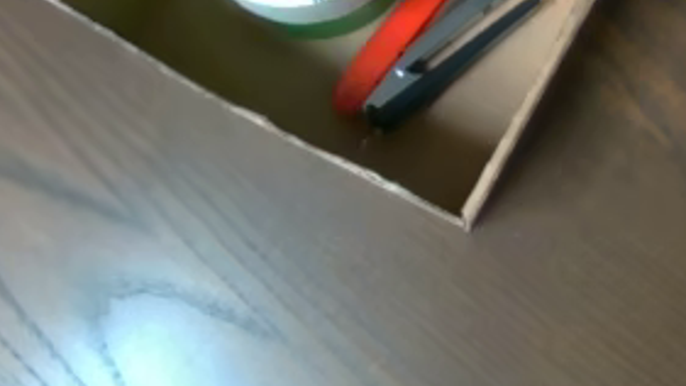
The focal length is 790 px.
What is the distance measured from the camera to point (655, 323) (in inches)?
13.61

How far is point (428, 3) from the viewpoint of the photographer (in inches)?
13.70

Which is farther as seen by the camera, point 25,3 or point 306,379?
point 25,3

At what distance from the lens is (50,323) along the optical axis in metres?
0.39

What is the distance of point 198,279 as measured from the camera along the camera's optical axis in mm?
379

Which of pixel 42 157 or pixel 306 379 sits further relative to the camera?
pixel 42 157

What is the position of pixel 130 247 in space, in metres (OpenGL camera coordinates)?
(-0.100, -0.026, -0.386)

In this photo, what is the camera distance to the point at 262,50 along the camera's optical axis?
381 mm

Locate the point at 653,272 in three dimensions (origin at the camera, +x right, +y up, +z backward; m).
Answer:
(0.140, -0.036, -0.347)

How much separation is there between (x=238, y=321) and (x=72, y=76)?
0.14 m

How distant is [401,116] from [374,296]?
0.08 metres

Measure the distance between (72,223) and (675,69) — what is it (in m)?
0.29

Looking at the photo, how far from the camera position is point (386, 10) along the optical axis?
14.21 inches

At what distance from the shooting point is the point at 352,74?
1.164ft

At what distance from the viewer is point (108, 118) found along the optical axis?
0.39m

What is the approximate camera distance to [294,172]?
0.38 m

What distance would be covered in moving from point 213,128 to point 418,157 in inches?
3.90

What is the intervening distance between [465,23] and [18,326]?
0.26 meters

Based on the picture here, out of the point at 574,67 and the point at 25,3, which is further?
the point at 25,3

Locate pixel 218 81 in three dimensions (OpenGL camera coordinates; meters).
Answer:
(-0.058, 0.053, -0.383)

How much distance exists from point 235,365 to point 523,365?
0.13 meters
